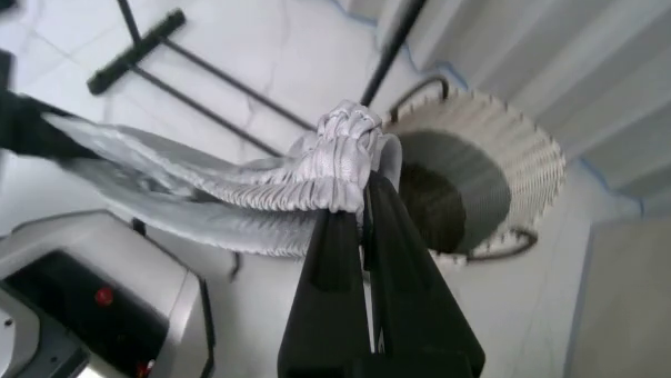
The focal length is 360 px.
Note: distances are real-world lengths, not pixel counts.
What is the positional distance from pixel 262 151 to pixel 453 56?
776 millimetres

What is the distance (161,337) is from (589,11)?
4.311 feet

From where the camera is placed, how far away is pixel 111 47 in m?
1.15

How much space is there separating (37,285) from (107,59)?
31.23 inches

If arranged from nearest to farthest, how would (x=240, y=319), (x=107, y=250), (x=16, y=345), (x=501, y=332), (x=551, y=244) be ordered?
(x=16, y=345), (x=107, y=250), (x=240, y=319), (x=501, y=332), (x=551, y=244)

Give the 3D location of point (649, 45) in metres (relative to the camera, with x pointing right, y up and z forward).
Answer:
(0.806, 0.370, 0.937)

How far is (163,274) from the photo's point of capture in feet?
2.27

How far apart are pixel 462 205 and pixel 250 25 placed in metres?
0.96

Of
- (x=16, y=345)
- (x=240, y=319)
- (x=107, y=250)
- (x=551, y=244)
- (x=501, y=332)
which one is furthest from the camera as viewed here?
(x=551, y=244)

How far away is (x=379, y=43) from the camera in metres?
1.36

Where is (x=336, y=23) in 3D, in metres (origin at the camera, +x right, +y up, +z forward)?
(0.001, 0.633, 1.383)

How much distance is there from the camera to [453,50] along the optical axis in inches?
50.79

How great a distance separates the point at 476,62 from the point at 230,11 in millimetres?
901

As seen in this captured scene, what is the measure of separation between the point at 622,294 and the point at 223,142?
1269 millimetres

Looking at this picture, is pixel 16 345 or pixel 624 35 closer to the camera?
pixel 16 345

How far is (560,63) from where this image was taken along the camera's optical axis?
1.13m

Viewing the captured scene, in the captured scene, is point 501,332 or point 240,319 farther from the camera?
point 501,332

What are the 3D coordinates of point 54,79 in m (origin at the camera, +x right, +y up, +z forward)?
(-0.853, 0.333, 1.063)

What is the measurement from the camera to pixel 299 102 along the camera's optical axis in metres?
1.22

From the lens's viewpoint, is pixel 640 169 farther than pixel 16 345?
Yes

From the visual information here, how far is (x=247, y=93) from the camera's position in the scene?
1181 mm

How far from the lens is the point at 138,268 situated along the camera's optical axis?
2.244ft

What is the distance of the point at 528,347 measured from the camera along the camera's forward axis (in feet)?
3.52
